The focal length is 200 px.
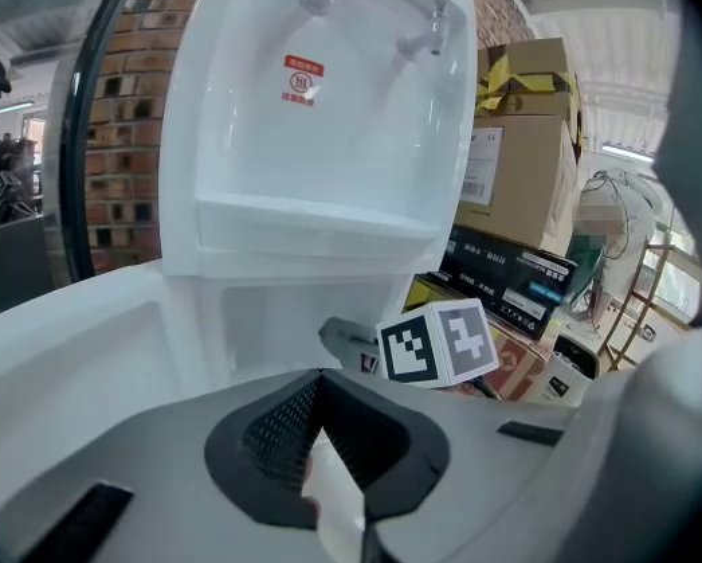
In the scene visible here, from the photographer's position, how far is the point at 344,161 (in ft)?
0.516

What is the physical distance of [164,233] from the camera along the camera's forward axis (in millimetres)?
92

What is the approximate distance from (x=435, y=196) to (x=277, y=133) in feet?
0.567

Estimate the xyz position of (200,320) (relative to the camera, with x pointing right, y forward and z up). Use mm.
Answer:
(-130, 148, -37)

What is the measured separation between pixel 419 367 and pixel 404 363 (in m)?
0.014

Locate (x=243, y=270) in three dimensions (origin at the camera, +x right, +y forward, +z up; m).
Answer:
(-0.072, 0.123, 0.006)

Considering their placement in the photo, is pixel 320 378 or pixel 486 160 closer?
pixel 320 378

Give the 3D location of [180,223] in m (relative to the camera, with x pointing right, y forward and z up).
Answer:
(-0.104, 0.095, 0.034)

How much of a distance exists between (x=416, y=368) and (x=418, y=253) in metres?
0.111

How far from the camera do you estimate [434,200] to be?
20.9cm

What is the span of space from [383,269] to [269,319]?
211mm

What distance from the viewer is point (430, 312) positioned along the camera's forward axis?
0.145 metres

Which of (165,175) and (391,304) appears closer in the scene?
(165,175)

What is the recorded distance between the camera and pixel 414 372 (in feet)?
0.487

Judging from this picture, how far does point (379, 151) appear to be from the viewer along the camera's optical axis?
0.556 ft

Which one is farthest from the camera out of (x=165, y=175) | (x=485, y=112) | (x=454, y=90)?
(x=485, y=112)

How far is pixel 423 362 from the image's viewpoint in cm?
14.4

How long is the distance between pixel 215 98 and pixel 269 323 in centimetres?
30.0

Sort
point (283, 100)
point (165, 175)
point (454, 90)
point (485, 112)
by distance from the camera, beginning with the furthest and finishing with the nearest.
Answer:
point (485, 112) → point (454, 90) → point (283, 100) → point (165, 175)

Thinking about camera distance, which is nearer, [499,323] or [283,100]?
[283,100]

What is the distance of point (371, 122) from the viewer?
0.500 ft

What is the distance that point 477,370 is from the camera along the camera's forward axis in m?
0.141

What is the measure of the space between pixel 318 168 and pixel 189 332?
17.7cm
